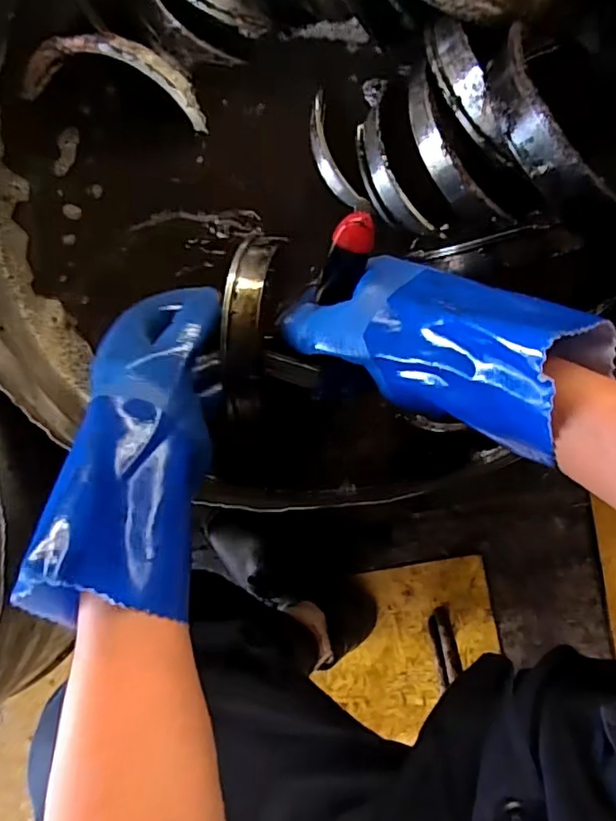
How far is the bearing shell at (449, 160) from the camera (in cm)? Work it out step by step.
Edge pixels: (414, 68), (508, 224)
Real size: about 14.3 cm
Size in the image = sqrt((508 - 414)^2 + (224 - 68)^2) = 182 px
Focal length: about 580 px
Depth = focal length * real size / size in the image = 580 * 14.3 / 182 = 45.6 cm
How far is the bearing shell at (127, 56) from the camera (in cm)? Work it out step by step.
Edge pixels: (23, 80), (206, 117)
Real size: about 15.2 cm
Size in the image = sqrt((206 - 23)^2 + (117 - 80)^2) = 187 px
Depth = focal length * real size / size in the image = 580 * 15.2 / 187 = 47.1 cm
